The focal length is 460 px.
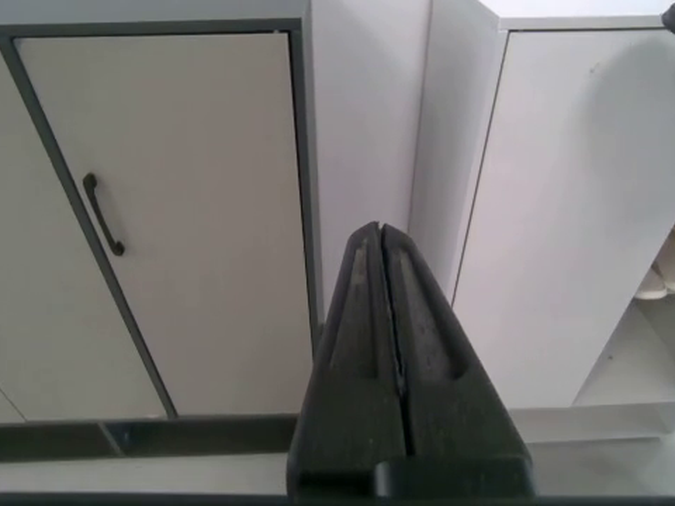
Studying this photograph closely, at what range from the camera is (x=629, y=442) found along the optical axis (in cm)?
86.5

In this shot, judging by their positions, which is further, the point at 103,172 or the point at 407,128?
the point at 407,128

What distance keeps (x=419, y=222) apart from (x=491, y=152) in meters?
0.28

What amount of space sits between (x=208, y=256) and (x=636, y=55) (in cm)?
45.7

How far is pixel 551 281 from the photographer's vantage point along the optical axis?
57.1 cm

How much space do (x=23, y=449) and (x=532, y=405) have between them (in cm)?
88.7

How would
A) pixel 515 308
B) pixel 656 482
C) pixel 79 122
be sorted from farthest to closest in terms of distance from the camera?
pixel 656 482 > pixel 515 308 > pixel 79 122

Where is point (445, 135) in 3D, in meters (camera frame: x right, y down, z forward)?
(0.128, -0.141, 0.560)

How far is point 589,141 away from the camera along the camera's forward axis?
44.6 centimetres

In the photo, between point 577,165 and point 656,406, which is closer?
point 577,165

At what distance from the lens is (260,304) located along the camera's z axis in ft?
1.90

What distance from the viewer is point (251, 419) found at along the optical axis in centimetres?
76.2

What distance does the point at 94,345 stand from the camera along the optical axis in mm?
629

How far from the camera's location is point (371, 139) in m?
0.73

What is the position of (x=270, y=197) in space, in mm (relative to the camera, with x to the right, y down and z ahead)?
(-69, -56, 477)

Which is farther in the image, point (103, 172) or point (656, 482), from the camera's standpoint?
point (656, 482)

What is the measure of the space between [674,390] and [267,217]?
766 mm

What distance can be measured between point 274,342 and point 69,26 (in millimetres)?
416

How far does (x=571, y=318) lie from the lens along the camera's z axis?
61.6cm

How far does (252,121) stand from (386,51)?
0.31 meters

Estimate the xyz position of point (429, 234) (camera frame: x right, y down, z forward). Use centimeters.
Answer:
(13.0, -2.7, 66.5)

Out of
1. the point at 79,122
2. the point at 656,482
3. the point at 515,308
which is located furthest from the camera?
the point at 656,482

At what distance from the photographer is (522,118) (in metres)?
0.43
